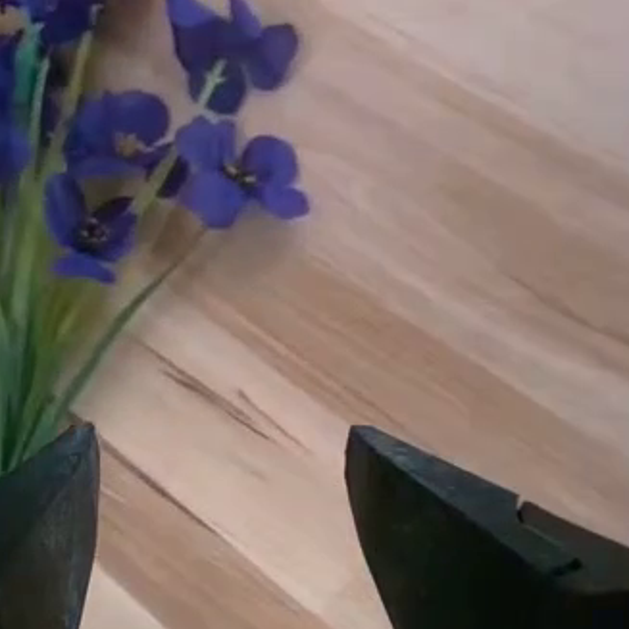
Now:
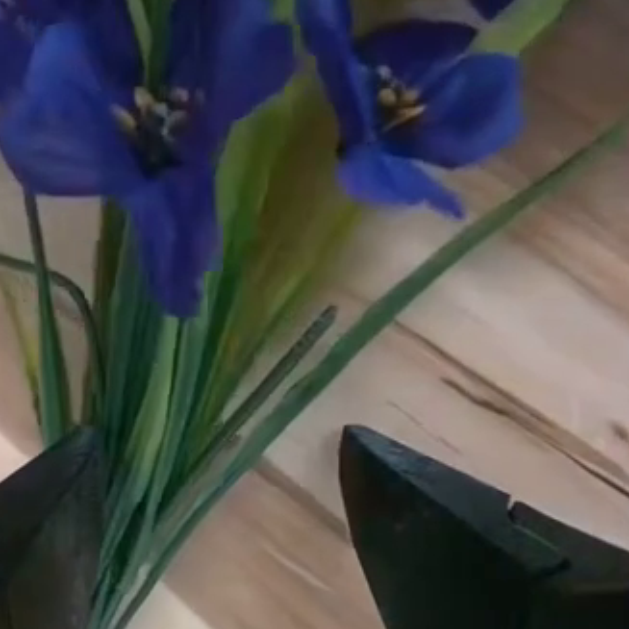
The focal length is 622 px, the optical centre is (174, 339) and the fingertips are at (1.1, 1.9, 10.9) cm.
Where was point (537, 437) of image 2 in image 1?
[208, 400]
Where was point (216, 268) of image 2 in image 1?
[21, 318]
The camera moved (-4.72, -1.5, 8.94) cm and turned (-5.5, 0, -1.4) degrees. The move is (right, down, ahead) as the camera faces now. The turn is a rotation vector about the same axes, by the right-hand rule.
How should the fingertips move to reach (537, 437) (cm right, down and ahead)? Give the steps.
In image 1: (208, 400)
Lens distortion: small
Without the rotation = (208, 400) rotated by (5.5, 0, 1.4) degrees = (207, 341)
Disparity in x = 207 − 537 = -330 px
Pixels from centre = 207 − 174 = 33 px
Depth = (focal length × move right − pixels from centre × move ahead) ÷ disparity = (622 × (-4.72) − 33 × 8.94) ÷ (-330) = (-2935.84 − 295.02) ÷ (-330) = -3230.86 ÷ (-330) = 9.8 cm
Right of the camera = (x − centre x) × depth ÷ focal length = (537 − 174) × 9.8 ÷ 622 = 5.7 cm
Down from the camera = (y − centre y) × depth ÷ focal length = (437 − 339) × 9.8 ÷ 622 = 1.5 cm
Offset = (right, down, depth) − fingertips = (5.7, 1.5, 9.8) − (1.1, 1.9, 10.9) = (4.6, -0.4, -1.1) cm
Between the fingers? maybe
